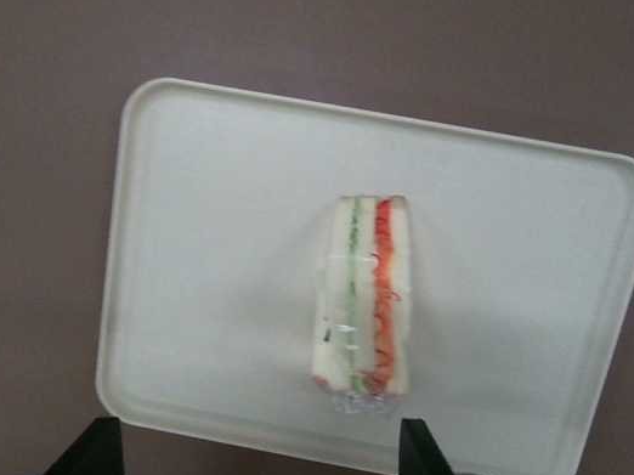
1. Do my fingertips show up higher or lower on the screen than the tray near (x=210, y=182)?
lower
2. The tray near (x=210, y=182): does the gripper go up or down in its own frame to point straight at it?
up
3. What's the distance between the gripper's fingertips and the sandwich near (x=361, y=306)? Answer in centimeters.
about 15.5 cm
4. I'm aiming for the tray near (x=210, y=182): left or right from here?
left
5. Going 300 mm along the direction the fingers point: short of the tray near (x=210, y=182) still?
nope
